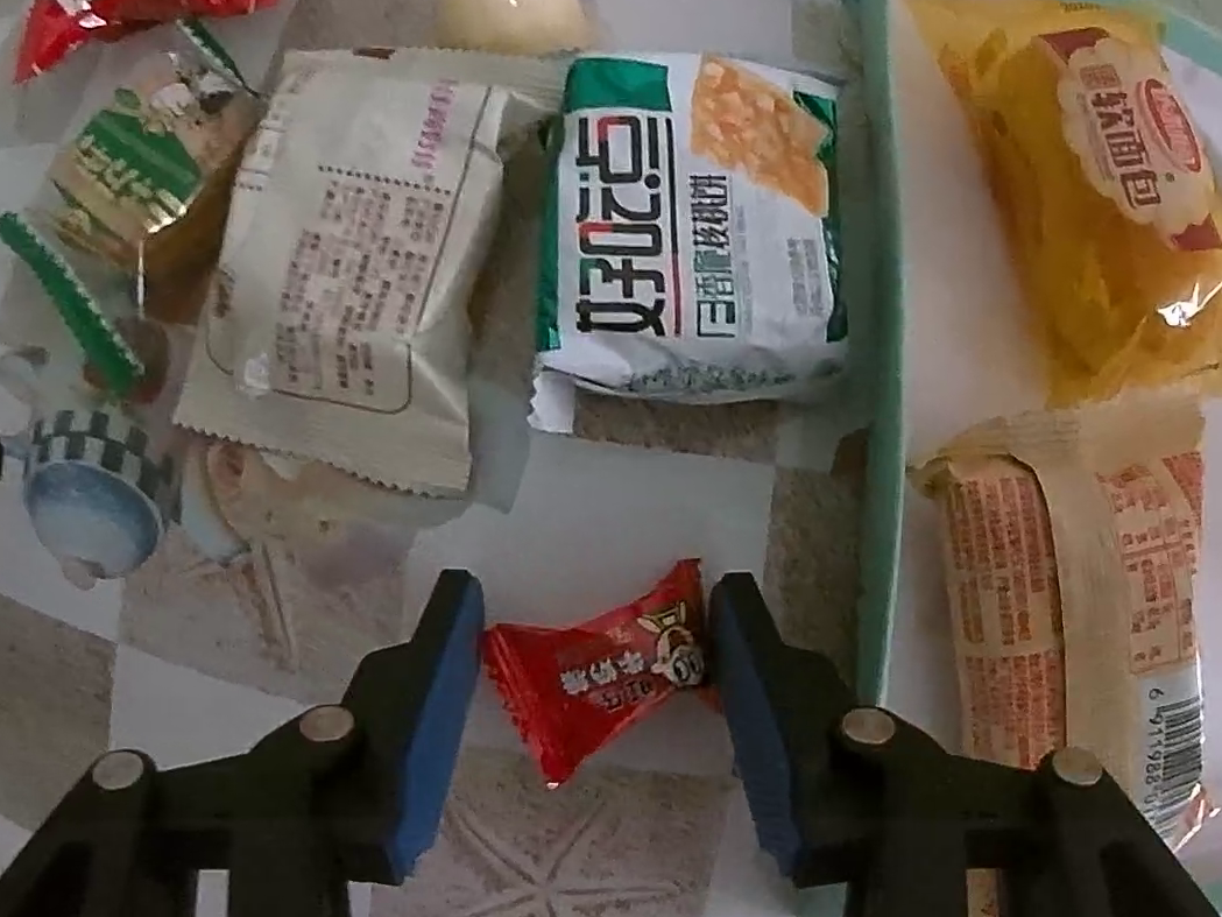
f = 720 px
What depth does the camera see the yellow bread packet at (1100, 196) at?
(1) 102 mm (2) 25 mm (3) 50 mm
1
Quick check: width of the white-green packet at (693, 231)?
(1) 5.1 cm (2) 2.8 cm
1
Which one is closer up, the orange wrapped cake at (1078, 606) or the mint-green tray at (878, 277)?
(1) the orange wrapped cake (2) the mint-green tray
1
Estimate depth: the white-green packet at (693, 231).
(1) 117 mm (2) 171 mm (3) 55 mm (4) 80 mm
1
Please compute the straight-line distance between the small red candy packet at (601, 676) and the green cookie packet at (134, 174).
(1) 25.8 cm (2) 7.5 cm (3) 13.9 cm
3
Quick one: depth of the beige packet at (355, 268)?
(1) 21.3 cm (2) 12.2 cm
2
